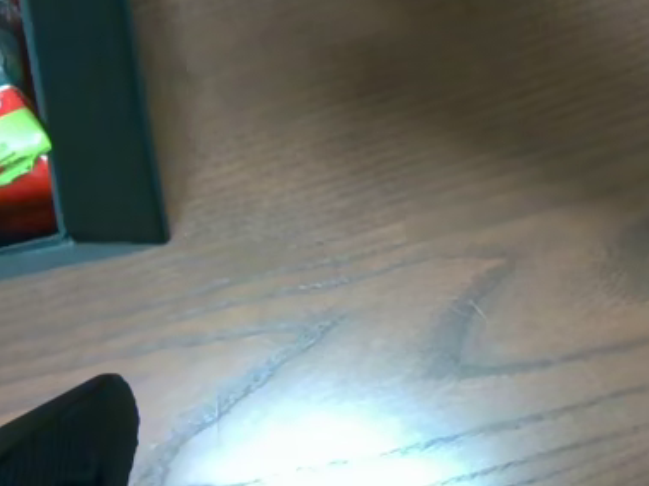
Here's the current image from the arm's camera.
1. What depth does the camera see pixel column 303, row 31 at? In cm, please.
Approx. 25.7 centimetres.
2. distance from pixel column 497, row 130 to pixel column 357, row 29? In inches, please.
Approx. 3.2 inches.
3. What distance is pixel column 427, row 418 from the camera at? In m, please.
Approx. 0.248 metres.
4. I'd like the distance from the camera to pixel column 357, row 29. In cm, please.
Approx. 25.4 centimetres.
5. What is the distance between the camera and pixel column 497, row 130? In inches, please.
Approx. 9.7 inches.
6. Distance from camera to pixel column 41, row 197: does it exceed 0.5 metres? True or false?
False.
